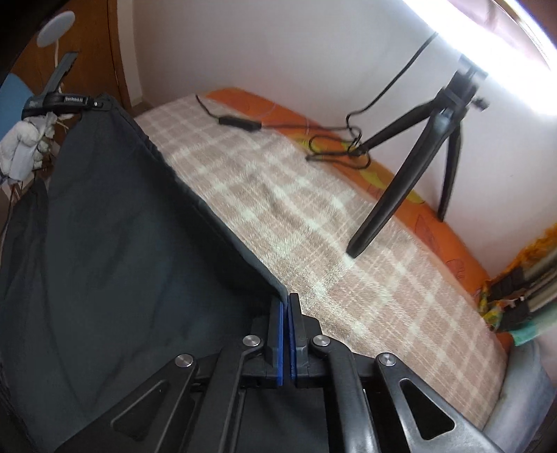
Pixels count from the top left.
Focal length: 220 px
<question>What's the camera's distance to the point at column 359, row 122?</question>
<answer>approx. 0.270 metres</answer>
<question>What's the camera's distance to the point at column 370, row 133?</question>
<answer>approx. 0.266 metres</answer>
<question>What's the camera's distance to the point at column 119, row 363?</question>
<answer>approx. 0.104 metres</answer>
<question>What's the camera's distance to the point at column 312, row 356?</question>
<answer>approx. 0.067 metres</answer>
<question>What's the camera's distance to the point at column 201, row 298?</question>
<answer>approx. 0.154 metres</answer>
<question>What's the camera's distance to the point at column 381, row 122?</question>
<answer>approx. 0.243 metres</answer>
